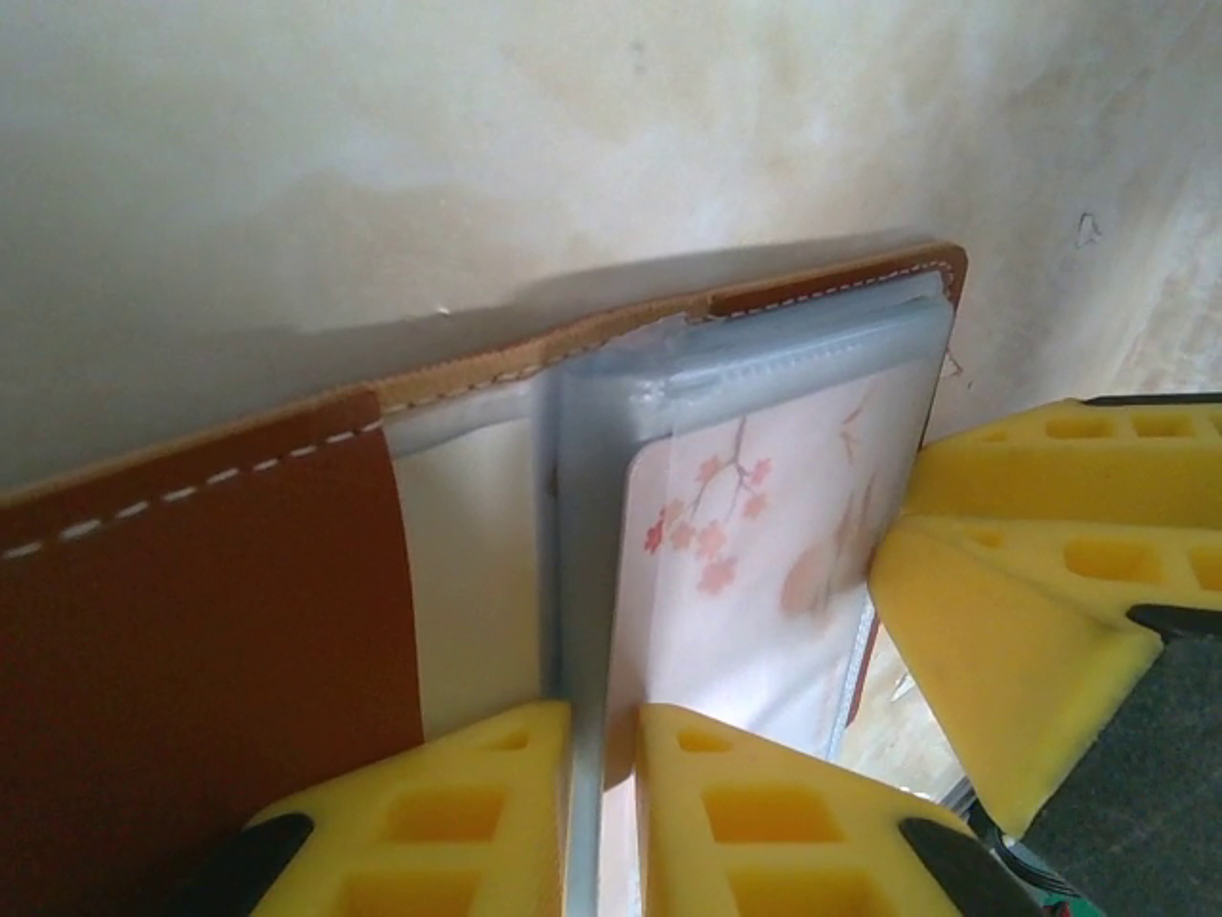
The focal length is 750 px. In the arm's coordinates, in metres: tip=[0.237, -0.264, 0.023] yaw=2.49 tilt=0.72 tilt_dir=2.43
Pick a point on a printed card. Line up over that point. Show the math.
Printed card: pixel (745, 554)
Where the gripper would land: (604, 739)
Error right in the picture ≈ 0.019 m
Error up in the picture ≈ 0.021 m
Picture right, in the arm's axes = (cos(yaw), sin(yaw)) = (cos(2.49), sin(2.49)) = (-0.795, 0.606)
Picture up, in the arm's axes = (-sin(yaw), cos(yaw)) = (-0.606, -0.795)
Move = error right * picture right + error up * picture up = 0.019 * (-0.795, 0.606) + 0.021 * (-0.606, -0.795) = (-0.028, -0.005) m
Goal = tip + move = (0.237, -0.264) + (-0.028, -0.005) = (0.209, -0.269) m
Distance to move = sqrt((-0.028)^2 + (-0.005)^2) = 0.028 m
Already lined up (within 0.02 m)? 0.028 >= 0.02, so no
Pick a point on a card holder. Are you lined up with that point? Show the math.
Card holder: pixel (191, 631)
Where the gripper would land: (604, 739)
Error right in the picture ≈ -0.039 m
Error up in the picture ≈ 0.037 m
Picture right, in the arm's axes = (cos(yaw), sin(yaw)) = (cos(2.49), sin(2.49)) = (-0.795, 0.606)
Picture up, in the arm's axes = (-sin(yaw), cos(yaw)) = (-0.606, -0.795)
Move = error right * picture right + error up * picture up = -0.039 * (-0.795, 0.606) + 0.037 * (-0.606, -0.795) = (0.009, -0.053) m
Goal = tip + move = (0.237, -0.264) + (0.009, -0.053) = (0.246, -0.317) m
Distance to move = sqrt(0.009^2 + (-0.053)^2) = 0.054 m
Lined up (within 0.02 m)? 0.054 >= 0.02, so no
